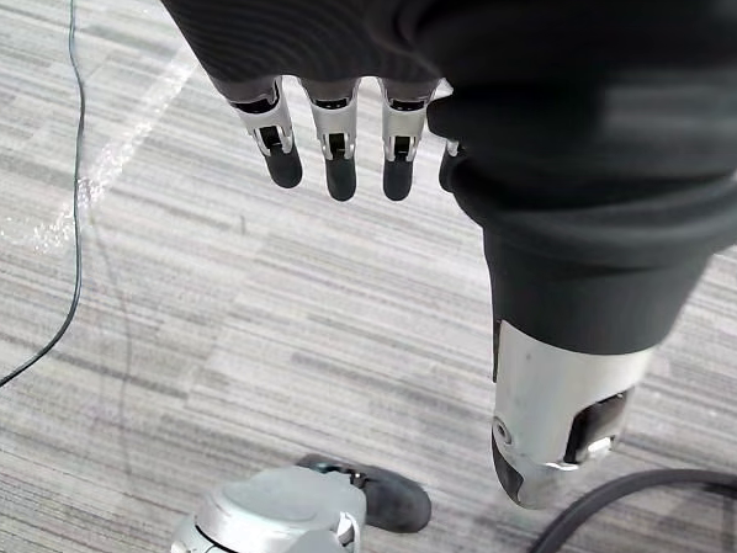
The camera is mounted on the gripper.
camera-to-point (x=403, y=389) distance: 560 mm.
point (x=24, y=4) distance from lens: 784 mm.
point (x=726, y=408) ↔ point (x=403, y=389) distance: 538 mm.
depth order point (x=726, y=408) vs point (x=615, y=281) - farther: Point (x=726, y=408).
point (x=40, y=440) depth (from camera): 503 mm.
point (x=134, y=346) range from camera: 558 mm.
